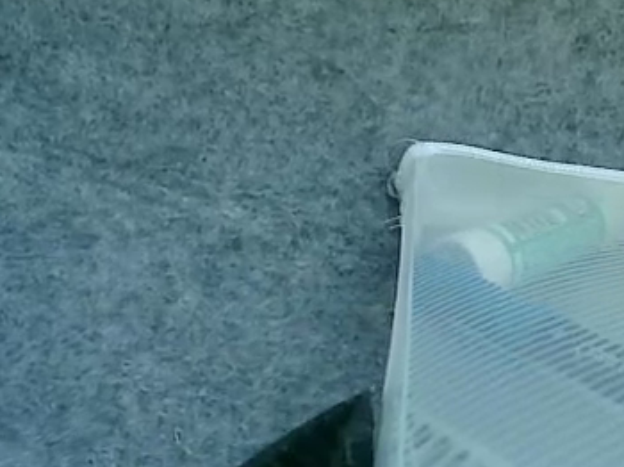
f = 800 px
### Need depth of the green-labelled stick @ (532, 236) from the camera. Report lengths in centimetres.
23.8cm

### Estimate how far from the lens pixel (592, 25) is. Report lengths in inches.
9.8in

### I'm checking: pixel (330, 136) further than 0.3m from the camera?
no

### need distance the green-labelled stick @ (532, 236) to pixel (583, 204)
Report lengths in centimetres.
2.0cm

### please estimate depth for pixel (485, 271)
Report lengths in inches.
9.2in

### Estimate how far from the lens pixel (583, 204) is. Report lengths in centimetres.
24.1cm

